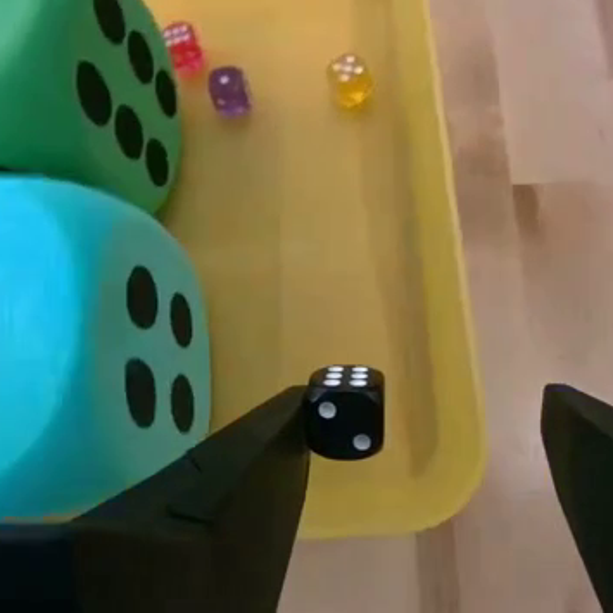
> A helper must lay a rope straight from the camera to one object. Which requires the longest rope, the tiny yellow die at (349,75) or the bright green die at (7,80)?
The tiny yellow die.
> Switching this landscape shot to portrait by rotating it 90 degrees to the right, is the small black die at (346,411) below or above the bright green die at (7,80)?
Below.
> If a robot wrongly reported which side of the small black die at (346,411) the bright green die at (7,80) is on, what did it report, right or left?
Right.
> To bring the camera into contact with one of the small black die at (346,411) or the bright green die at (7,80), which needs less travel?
The small black die.
